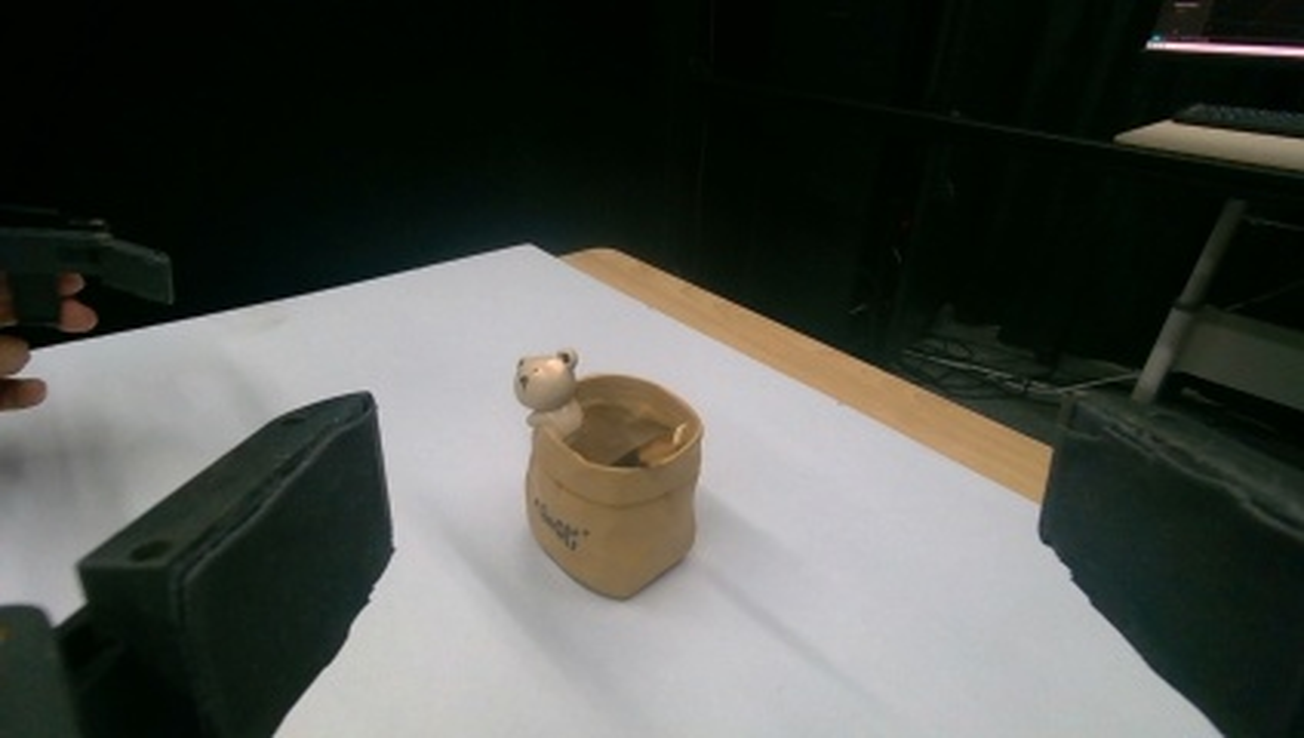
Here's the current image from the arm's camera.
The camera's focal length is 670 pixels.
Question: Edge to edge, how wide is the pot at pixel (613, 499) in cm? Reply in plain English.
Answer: I'd say 7.9 cm.

